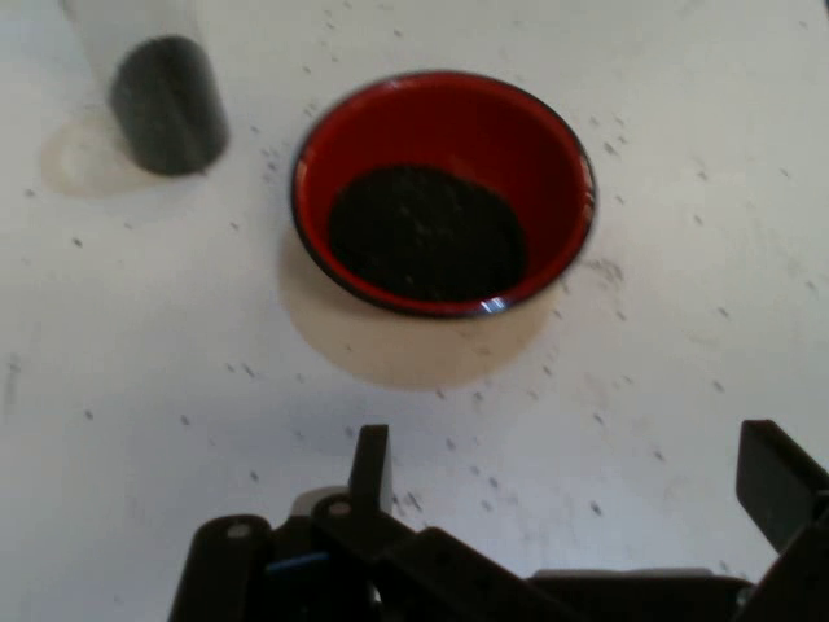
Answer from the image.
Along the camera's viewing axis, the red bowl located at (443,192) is 17 in out.
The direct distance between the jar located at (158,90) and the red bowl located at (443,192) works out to 6 in.
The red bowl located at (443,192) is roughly 6 in across.
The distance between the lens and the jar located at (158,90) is 16 in.
